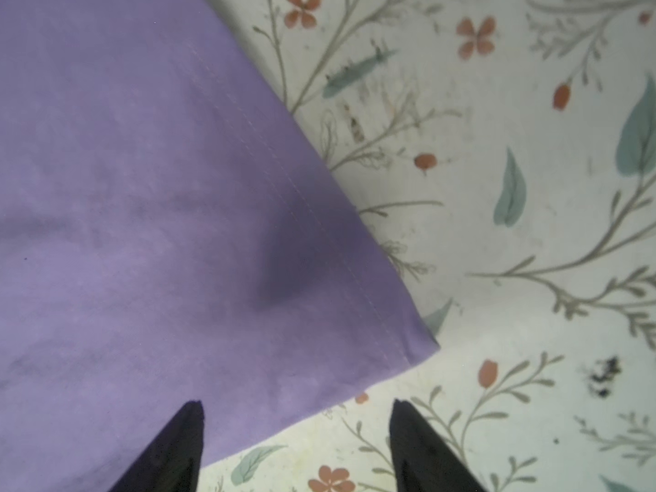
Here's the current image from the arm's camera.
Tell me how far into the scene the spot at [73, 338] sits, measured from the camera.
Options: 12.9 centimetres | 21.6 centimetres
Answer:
12.9 centimetres
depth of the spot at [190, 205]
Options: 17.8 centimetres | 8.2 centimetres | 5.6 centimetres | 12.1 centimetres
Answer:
12.1 centimetres
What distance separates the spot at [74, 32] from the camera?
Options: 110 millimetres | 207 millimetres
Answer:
110 millimetres
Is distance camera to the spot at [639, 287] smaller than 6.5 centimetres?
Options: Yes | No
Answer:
No
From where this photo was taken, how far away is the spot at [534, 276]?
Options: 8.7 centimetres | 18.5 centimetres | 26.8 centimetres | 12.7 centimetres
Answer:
12.7 centimetres
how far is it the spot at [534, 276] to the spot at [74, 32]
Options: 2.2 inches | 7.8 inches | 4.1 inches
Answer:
7.8 inches
